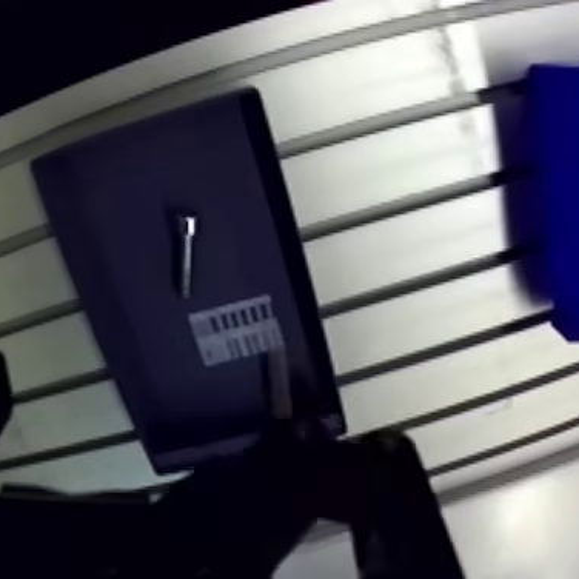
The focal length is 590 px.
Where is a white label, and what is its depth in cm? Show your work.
Location: (237, 334)
Opposite edges: (196, 341), (276, 320)
Size in pixels = √((276 − 196)² + (341 − 320)²) = 83 px
Real size ≈ 5.0 cm
Depth = focal length × real size / size in pixels = 590 × 5.0 / 83 = 35.5 cm
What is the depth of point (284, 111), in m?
0.309
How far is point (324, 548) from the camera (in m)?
0.421
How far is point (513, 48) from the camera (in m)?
0.289
